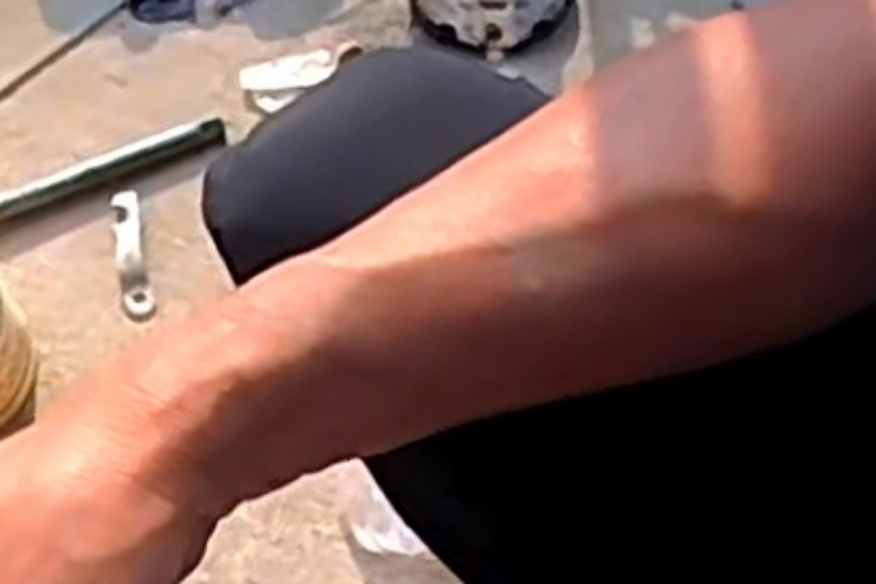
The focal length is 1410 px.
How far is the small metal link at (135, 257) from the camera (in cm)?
82.3
